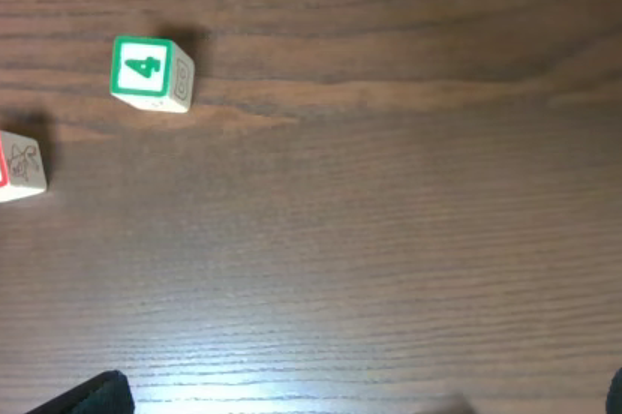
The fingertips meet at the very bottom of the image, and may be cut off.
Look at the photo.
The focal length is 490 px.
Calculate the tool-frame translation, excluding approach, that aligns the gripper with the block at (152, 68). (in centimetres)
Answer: 10.5 centimetres left, 4.4 centimetres up
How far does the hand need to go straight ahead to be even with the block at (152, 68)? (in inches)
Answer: roughly 7.0 inches
